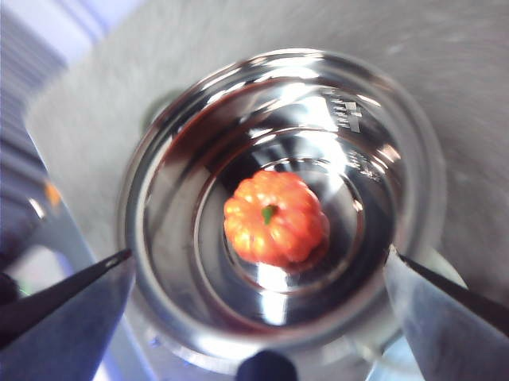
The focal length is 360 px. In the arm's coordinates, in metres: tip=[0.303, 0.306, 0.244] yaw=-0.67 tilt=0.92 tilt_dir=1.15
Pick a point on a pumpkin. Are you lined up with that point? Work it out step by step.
Pumpkin: pixel (276, 218)
Going straight down, the gripper lands at: (334, 336)
Gap right in the picture ≈ -0.024 m
Gap up in the picture ≈ 0.069 m
Picture right, in the arm's axes = (cos(yaw), sin(yaw)) = (cos(-0.67), sin(-0.67)) = (0.784, -0.621)
Picture up, in the arm's axes = (-sin(yaw), cos(yaw)) = (0.621, 0.784)
Move = gap right · picture right + gap up · picture up = -0.024 · (0.784, -0.621) + 0.069 · (0.621, 0.784) = (0.024, 0.069) m
Target = tip + move = (0.303, 0.306) + (0.024, 0.069) = (0.327, 0.375) m
Distance to move = √(0.024² + 0.069²) = 0.073 m
Lined up (within 0.02 m)? 0.073 ≥ 0.02, so no
